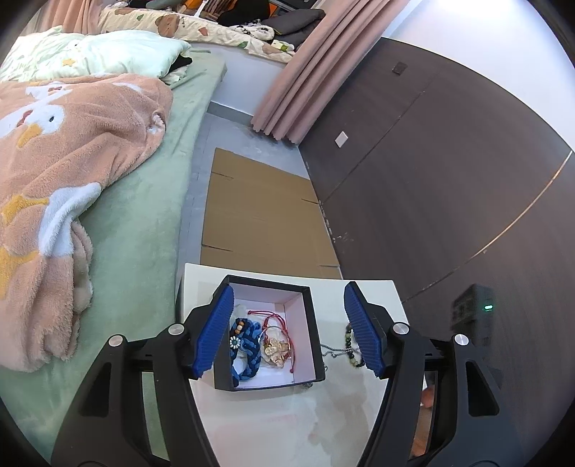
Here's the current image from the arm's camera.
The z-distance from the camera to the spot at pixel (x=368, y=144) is 112.9 cm.
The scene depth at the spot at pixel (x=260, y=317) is 27.0 cm.
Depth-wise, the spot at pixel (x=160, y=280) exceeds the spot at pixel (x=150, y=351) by 17.2 cm.
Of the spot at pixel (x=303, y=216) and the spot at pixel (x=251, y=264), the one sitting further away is the spot at pixel (x=303, y=216).
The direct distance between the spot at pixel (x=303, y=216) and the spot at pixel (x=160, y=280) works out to 105.8 cm.
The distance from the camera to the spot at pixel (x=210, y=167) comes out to 110.3 cm.
